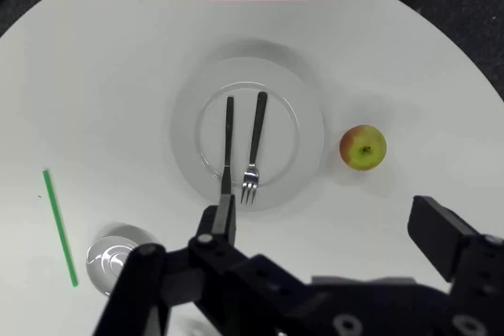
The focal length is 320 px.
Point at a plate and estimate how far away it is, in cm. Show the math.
Pixel: (238, 76)
Edges: (170, 133), (324, 133)
Size in the image = 324 - 170 = 154 px
True size ≈ 25.8 cm
Distance = focal length * true size / size in the image = 320 * 25.8 / 154 = 53.6 cm
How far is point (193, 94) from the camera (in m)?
0.522
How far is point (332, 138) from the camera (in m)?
0.522
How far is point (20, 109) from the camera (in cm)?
59.7
